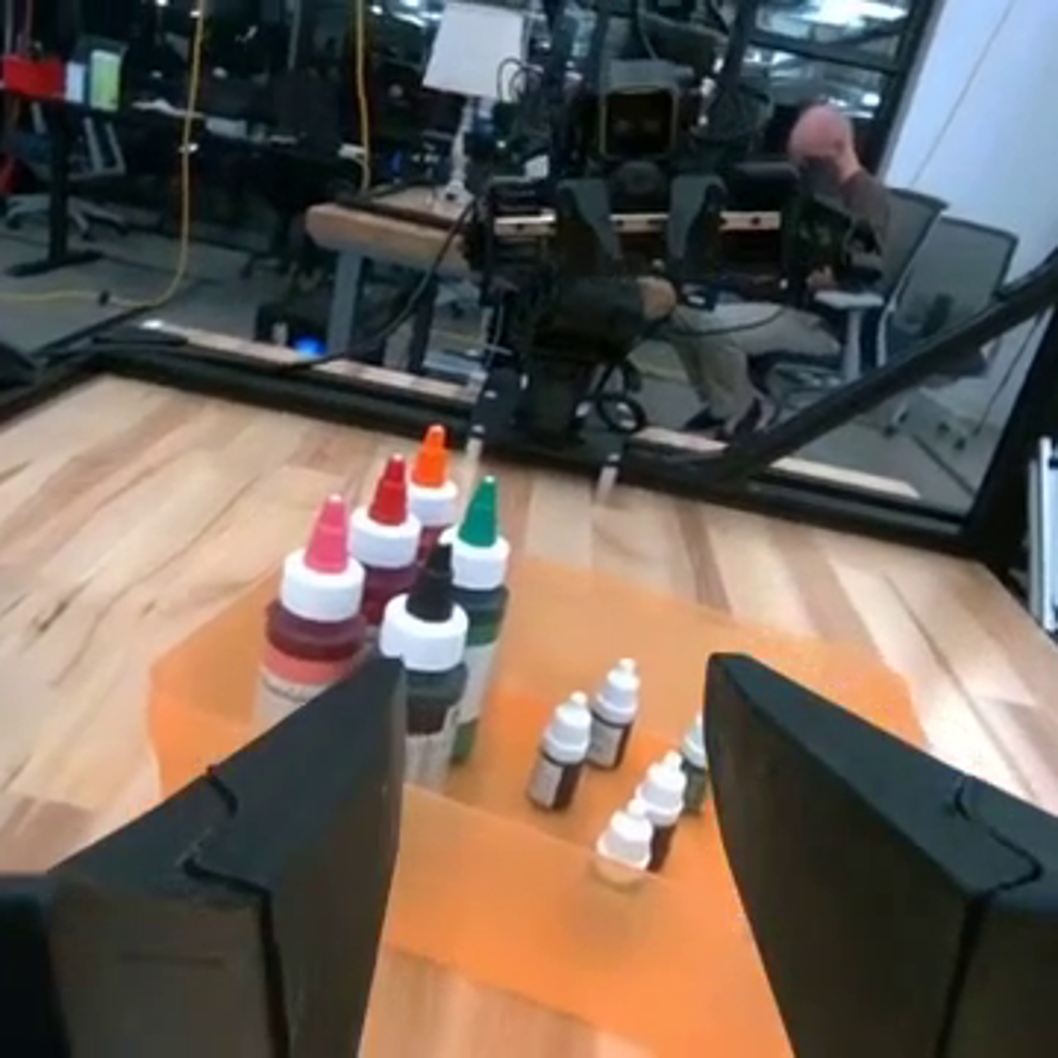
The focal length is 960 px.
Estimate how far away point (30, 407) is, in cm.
71.0
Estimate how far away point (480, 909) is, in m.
0.301
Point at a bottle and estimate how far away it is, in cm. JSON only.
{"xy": [315, 627], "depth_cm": 33.3}
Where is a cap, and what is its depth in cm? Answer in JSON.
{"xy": [618, 703], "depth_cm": 41.5}
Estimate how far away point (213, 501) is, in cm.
62.2
